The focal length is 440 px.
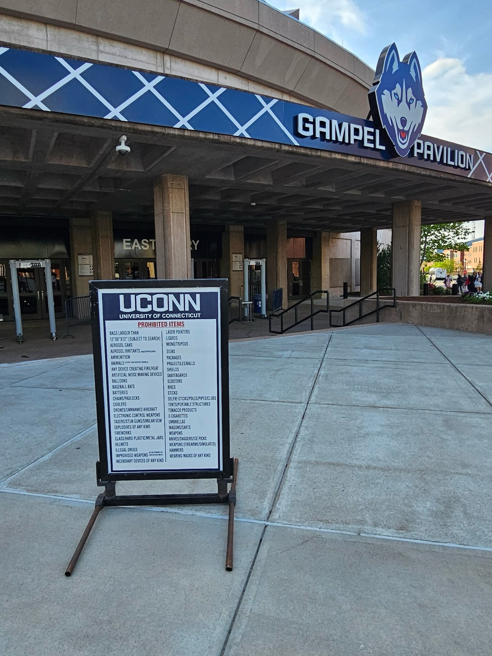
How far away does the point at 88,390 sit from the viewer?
21.5 ft

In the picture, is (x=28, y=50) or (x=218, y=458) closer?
(x=218, y=458)

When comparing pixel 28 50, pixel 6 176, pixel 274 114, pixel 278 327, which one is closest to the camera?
pixel 28 50

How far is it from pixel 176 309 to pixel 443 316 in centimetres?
1135

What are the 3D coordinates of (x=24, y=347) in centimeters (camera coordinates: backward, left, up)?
(-1230, 612, -54)

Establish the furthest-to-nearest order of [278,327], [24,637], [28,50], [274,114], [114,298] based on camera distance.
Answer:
[278,327] → [274,114] → [28,50] → [114,298] → [24,637]

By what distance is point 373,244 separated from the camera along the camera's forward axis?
30516 millimetres

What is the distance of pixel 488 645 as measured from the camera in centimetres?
208

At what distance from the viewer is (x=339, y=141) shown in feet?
34.9

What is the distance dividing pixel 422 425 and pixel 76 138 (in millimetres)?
9448

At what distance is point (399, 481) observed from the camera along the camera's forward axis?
3.67m

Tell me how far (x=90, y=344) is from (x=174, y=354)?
33.9ft

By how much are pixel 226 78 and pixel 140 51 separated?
2.66 meters

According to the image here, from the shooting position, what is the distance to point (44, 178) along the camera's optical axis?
504 inches

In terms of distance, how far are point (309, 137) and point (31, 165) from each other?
652 cm

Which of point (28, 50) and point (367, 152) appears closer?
point (28, 50)

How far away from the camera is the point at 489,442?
4414 millimetres

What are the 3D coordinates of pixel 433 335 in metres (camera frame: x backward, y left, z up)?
(-11.32, -4.77, -0.19)

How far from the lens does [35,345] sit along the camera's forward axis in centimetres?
1260

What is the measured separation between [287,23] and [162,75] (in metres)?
7.13

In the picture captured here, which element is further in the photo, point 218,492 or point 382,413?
point 382,413

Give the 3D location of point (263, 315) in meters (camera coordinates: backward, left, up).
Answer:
(-19.61, -0.77, 0.54)

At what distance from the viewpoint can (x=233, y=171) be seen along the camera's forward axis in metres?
12.8
